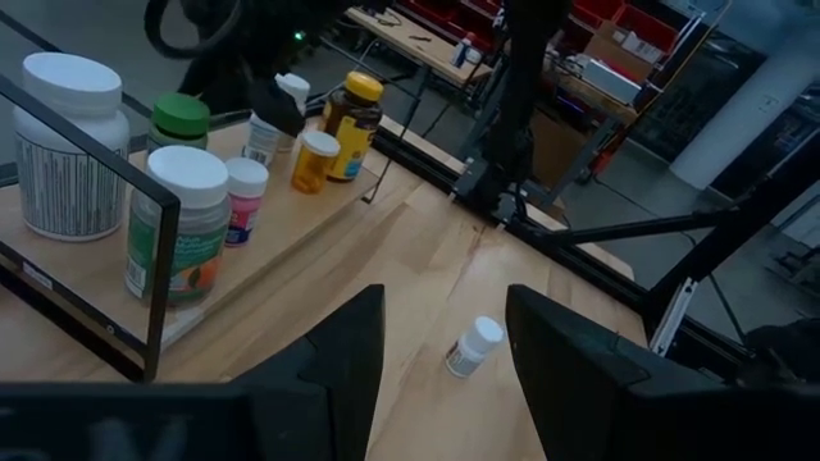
Prompt: Measure the width of the small white bottle located at (479, 339) from the image. (Unit: inches)
Response: 1.3 in.

Prompt: how far is the yellow cap located at (363, 85) from the pink bottle located at (246, 170) in real life
(Unit: inches)
Response: 8.5 in.

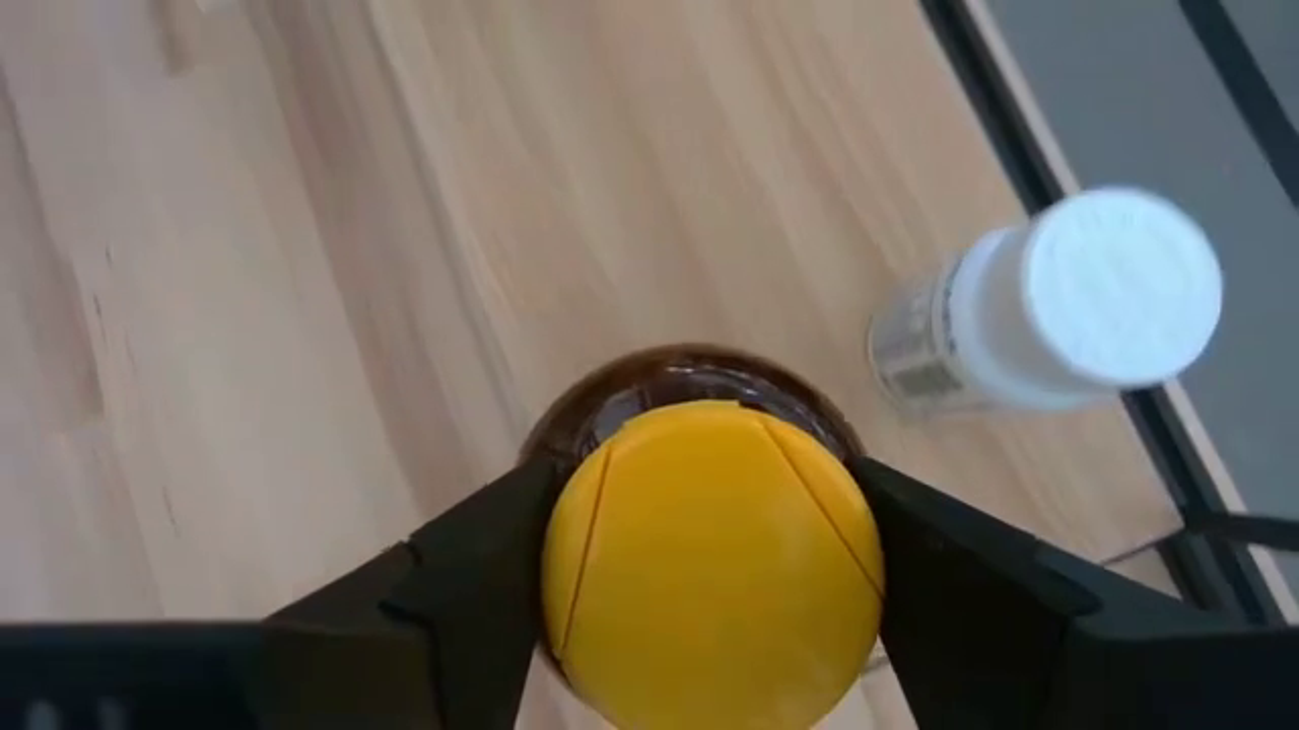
Prompt: how far is the yellow cap located at (715, 560) from the small white bottle located at (1066, 317) in real life
(Unit: inches)
Response: 4.1 in.

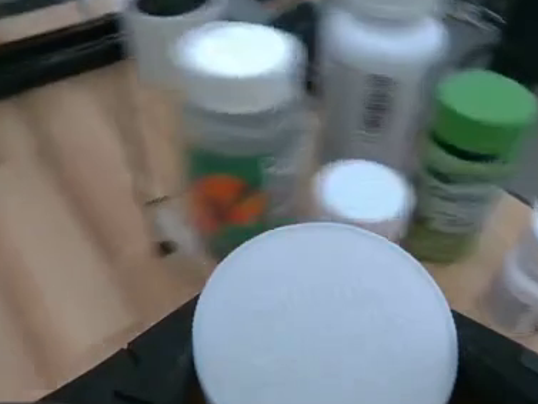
Prompt: how far is the green-capped bottle located at (488, 109) from the white cap located at (240, 59) in real life
(Unit: inches)
Response: 4.5 in.

